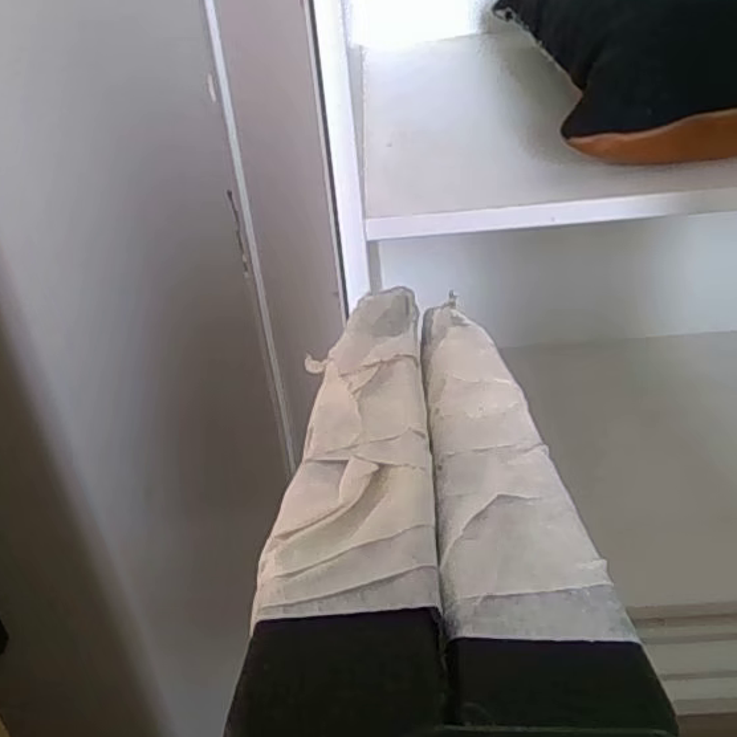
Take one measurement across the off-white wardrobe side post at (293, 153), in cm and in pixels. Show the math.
Physical size ≈ 3.8 cm
Endpoints: (242, 162), (324, 149)
Size in pixels = √((324 - 242)² + (162 - 149)²) = 83 px
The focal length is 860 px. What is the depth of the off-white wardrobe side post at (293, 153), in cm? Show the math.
Depth = focal length · physical size / size in pixels = 860 · 3.8 / 83 = 39.4 cm
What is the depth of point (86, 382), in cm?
47.7
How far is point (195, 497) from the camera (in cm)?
53.3
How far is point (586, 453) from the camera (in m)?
1.023
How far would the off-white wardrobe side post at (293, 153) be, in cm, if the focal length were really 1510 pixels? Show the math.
Depth = focal length · physical size / size in pixels = 1510 · 3.8 / 83 = 69.1 cm
